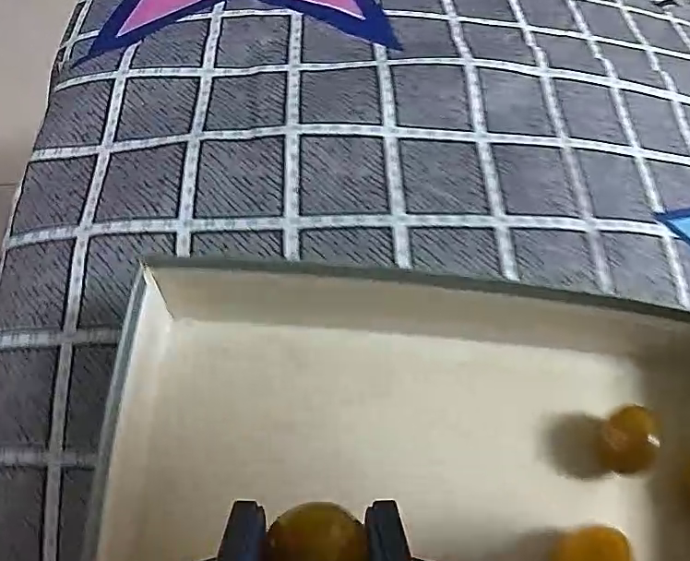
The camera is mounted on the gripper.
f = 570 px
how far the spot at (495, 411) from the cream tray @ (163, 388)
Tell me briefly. Estimated: 10.8 centimetres.
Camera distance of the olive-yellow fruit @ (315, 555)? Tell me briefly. Around 10.2 centimetres.
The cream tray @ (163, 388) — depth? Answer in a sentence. The camera is 17.5 centimetres from the cream tray @ (163, 388).
